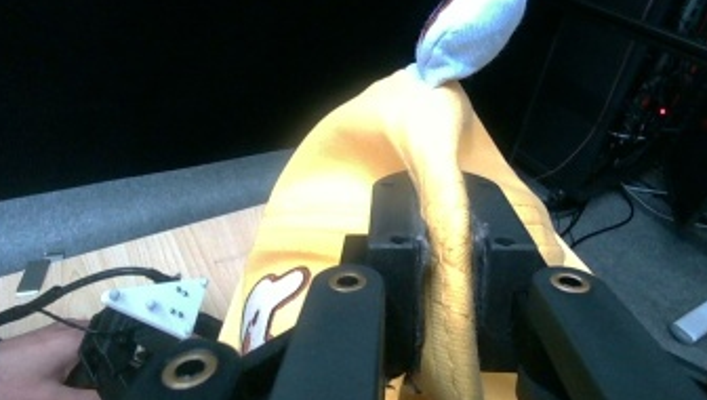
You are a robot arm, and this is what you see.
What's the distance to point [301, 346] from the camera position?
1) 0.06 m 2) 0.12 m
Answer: 1
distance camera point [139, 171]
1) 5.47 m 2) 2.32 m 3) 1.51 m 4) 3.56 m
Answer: 3
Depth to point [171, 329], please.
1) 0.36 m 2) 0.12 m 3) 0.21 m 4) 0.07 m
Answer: 1
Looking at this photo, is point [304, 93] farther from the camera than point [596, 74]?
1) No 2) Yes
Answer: 2
